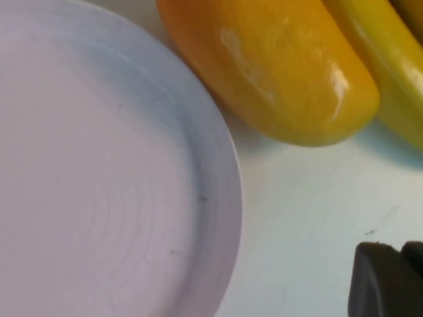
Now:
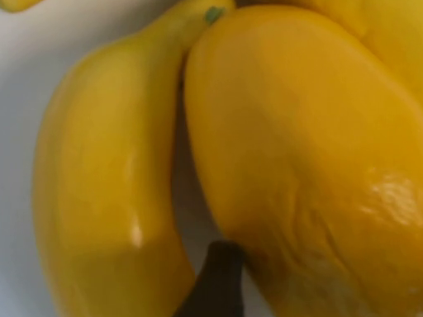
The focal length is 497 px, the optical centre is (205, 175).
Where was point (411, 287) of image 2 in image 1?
out of view
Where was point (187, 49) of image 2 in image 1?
out of view
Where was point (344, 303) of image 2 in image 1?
out of view
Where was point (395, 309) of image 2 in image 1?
out of view
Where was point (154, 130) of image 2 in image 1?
out of view
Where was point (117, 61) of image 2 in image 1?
out of view
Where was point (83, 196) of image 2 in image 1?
out of view
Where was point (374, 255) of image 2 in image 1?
out of view
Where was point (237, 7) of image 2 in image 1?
out of view
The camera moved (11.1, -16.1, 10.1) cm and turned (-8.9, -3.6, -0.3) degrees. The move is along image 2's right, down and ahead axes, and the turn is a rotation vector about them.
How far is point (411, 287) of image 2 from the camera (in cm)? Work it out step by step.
In image 1: out of view, so can't triangulate
Estimated depth ≈ 9.9 cm
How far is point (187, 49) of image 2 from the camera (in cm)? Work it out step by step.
In image 1: out of view, so can't triangulate
Estimated depth ≈ 13.2 cm
